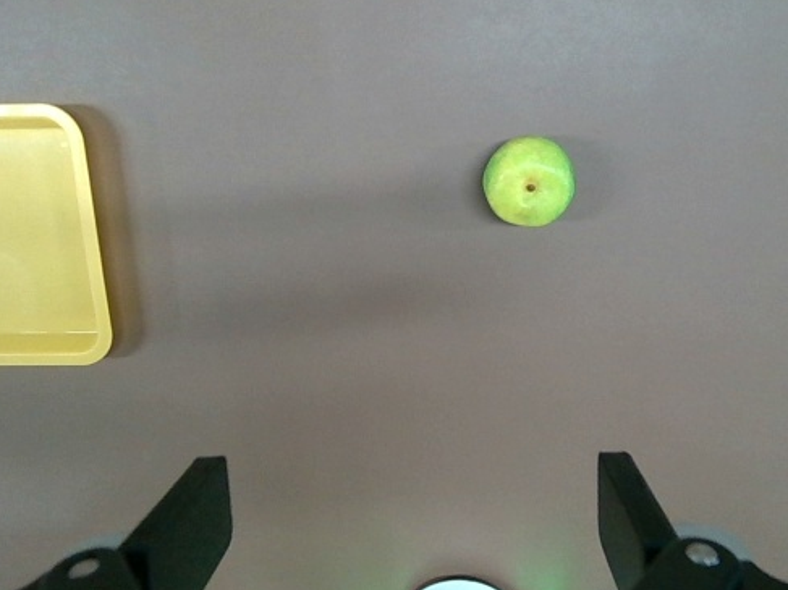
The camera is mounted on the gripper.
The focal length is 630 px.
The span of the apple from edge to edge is 7.9 cm.
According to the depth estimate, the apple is 54.3 cm from the camera.
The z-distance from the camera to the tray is 64.5 cm.
